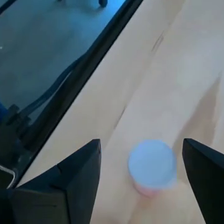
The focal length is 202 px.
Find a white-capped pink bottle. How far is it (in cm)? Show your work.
Pixel: (152, 167)
Endpoints: (142, 141), (162, 189)
Apparent size = √((162 − 142)² + (189 − 141)²) = 52 px
Physical size ≈ 2.7 cm
Distance from the camera = focal length × physical size / apparent size = 202 × 2.7 / 52 = 10.5 cm
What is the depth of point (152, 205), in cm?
15.1
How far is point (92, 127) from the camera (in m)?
0.185
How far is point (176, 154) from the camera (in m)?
0.169
